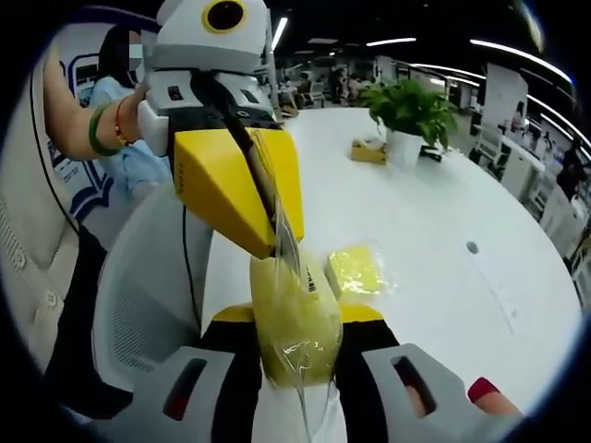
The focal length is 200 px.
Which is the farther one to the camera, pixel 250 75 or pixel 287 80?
pixel 287 80

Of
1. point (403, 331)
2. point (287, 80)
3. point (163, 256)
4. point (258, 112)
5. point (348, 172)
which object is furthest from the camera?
point (287, 80)

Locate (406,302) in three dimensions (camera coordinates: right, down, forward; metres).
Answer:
(0.184, 0.141, 0.268)

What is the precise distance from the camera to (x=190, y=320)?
0.28m

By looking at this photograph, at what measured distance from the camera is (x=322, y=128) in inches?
40.15

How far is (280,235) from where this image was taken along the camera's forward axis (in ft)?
0.17

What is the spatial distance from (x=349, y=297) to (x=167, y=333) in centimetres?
29.9

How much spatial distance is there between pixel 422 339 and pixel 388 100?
0.67 m

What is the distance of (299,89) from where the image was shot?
4.59 meters

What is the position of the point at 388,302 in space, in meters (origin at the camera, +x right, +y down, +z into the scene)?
(0.151, 0.138, 0.275)

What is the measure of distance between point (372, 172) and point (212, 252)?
528 millimetres

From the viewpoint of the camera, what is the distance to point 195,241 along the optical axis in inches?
15.71

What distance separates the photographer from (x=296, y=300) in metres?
0.07

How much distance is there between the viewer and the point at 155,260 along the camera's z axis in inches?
11.15

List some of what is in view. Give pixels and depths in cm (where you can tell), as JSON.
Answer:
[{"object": "potted plant", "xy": [406, 115], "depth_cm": 49.5}, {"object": "clear bag", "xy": [294, 323]}, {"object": "white tabletop", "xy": [443, 208], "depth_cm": 43.7}]

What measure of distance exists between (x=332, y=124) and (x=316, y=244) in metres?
0.97

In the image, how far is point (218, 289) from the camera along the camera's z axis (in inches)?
12.63

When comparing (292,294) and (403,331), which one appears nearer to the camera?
(292,294)
